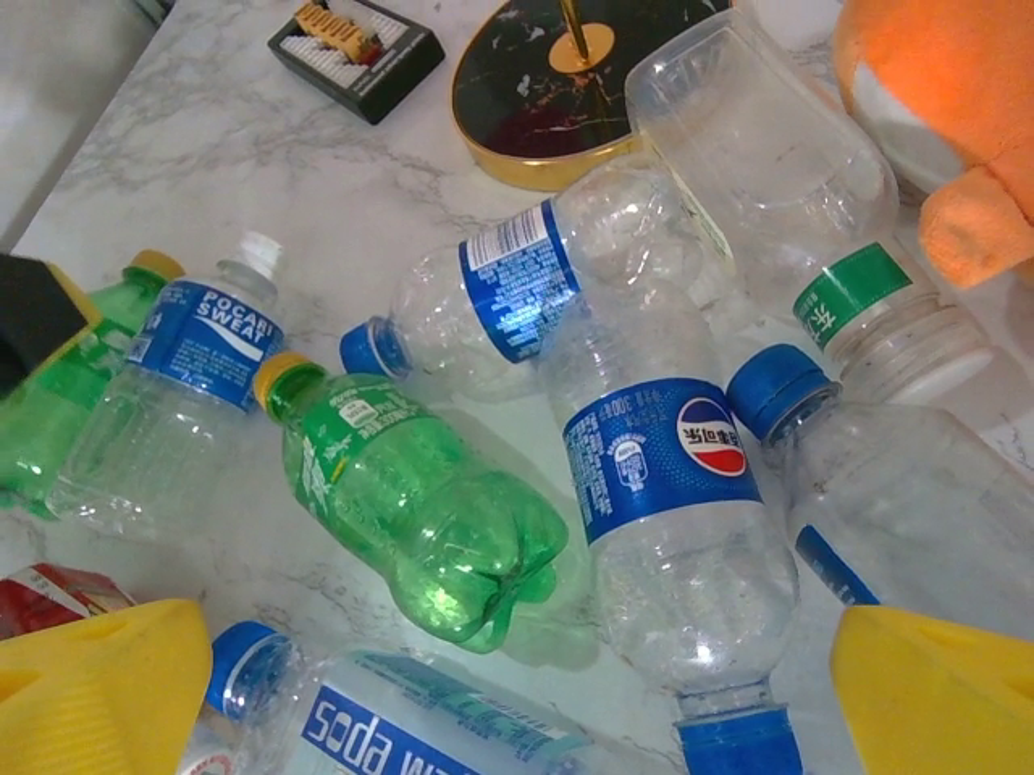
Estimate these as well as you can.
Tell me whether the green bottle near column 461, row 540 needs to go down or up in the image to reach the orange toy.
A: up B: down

A: up

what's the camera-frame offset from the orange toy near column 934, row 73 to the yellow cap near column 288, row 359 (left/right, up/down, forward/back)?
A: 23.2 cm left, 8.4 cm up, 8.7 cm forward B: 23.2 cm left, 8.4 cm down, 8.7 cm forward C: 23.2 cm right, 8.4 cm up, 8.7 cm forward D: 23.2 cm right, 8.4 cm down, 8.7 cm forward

B: 23.2 cm left, 8.4 cm down, 8.7 cm forward

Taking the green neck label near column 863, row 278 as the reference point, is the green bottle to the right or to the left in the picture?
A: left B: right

A: left

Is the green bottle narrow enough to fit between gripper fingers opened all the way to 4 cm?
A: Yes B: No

B: No

